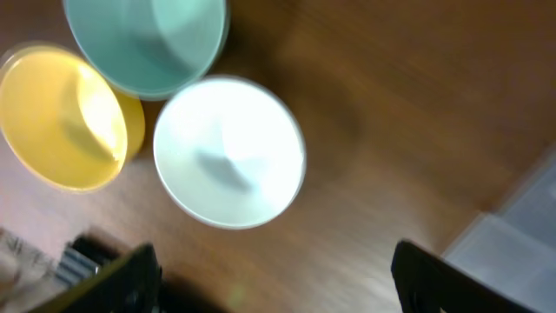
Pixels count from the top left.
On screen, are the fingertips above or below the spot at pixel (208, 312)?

above

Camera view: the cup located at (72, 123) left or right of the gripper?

left

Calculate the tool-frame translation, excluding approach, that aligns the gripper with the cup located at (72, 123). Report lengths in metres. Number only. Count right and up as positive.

-0.216, -0.024

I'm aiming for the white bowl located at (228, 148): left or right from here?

left

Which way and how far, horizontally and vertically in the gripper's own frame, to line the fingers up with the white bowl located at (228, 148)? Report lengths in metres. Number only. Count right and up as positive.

-0.048, -0.040

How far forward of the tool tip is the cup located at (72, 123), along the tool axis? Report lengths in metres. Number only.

0.207

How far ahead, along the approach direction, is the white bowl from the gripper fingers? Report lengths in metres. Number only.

0.179

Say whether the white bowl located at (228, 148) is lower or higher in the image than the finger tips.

higher

